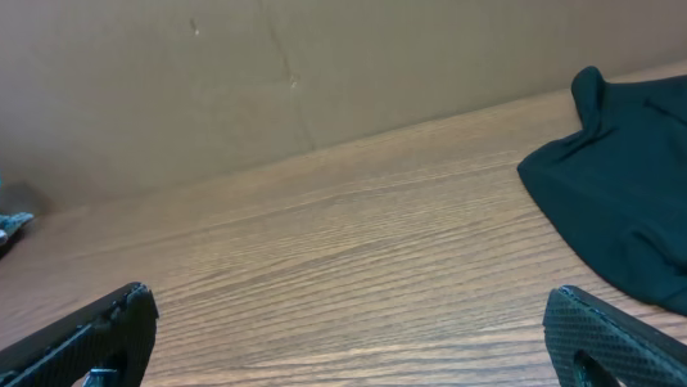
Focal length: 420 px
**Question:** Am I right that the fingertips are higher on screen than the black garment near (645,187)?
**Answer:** No.

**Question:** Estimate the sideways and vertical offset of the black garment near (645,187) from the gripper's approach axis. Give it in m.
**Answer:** It's 0.252 m to the right and 0.102 m down.

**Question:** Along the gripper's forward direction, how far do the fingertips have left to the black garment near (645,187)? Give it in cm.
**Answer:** About 24.0 cm.

